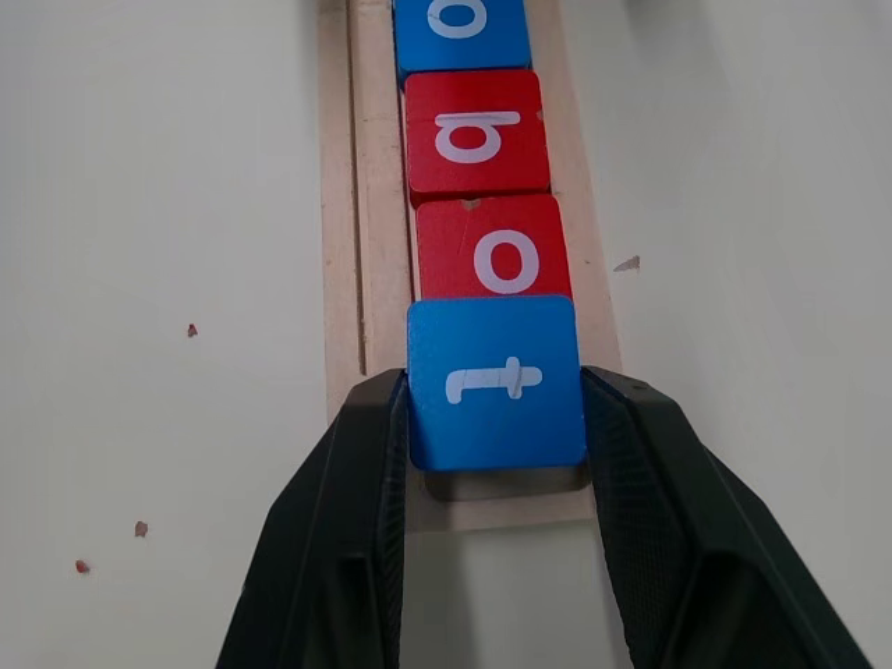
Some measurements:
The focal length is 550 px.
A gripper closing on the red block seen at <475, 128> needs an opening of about 2.7 cm.
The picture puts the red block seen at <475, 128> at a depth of 10.8 cm.
